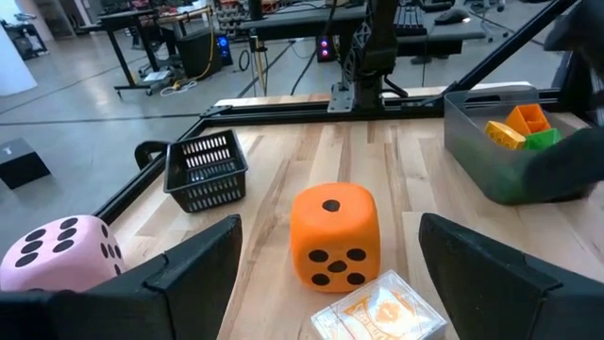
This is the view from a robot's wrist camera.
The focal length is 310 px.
<question>Along the gripper's forward direction, how far do the fingertips have left to the orange dotted die @ [334, 228]?</question>
<answer>roughly 13.3 cm</answer>
<question>Do we move right or left to line up with the orange dotted die @ [334, 228]?</question>
<answer>right</answer>
<question>Wrist camera view: which way, up or down, to aim the gripper at the orange dotted die @ [334, 228]?</question>
<answer>down</answer>
